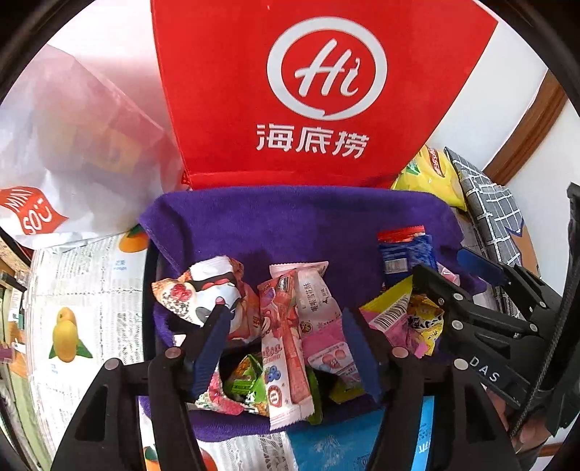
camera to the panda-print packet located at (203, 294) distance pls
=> 13.2 cm, roughly.
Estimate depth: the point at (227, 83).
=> That's 11.3 cm.
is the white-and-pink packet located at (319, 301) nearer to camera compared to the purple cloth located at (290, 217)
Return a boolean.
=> True
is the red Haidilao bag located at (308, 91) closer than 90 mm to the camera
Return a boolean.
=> False
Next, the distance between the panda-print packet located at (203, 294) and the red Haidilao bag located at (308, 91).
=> Close to 15.4 cm.
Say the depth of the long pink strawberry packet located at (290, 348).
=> Close to 13.1 cm.
